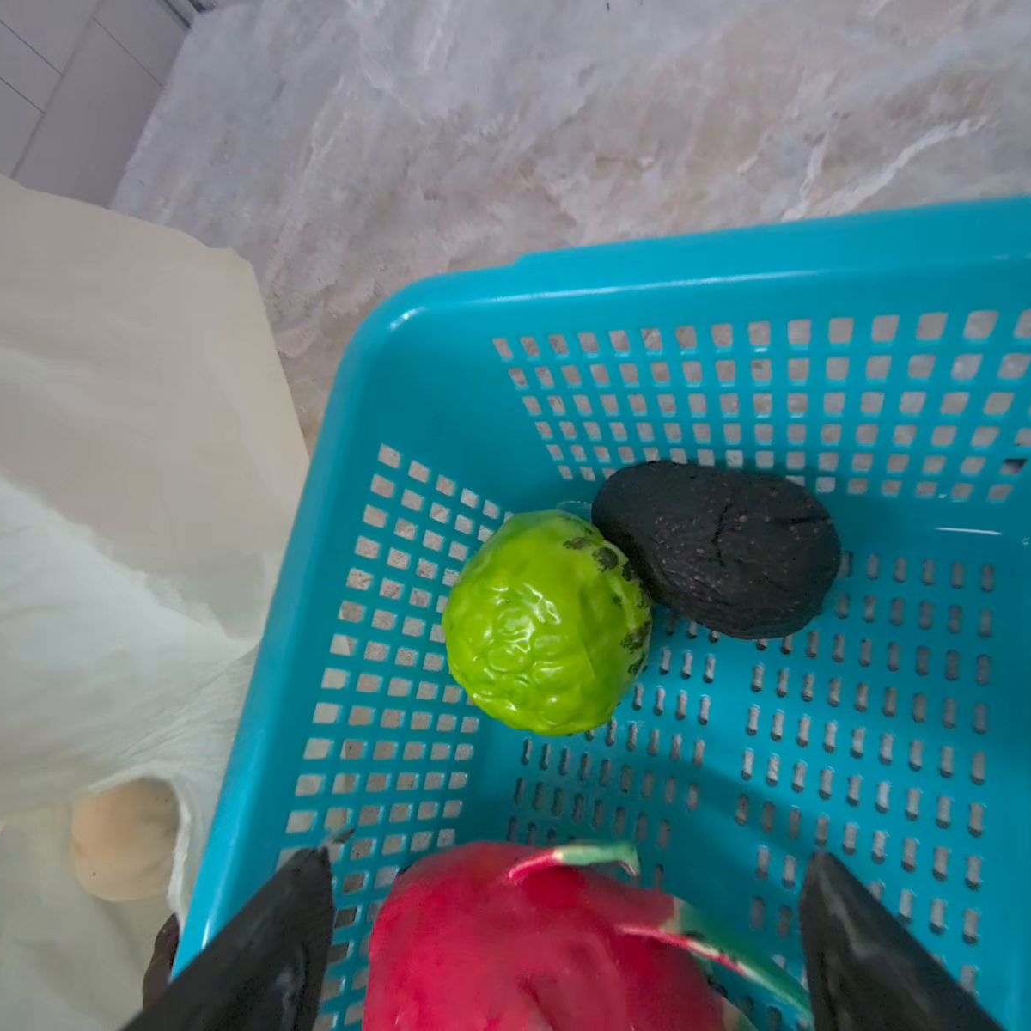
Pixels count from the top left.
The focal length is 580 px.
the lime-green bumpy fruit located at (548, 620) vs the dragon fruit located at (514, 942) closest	The dragon fruit.
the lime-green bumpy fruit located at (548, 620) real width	0.070 m.
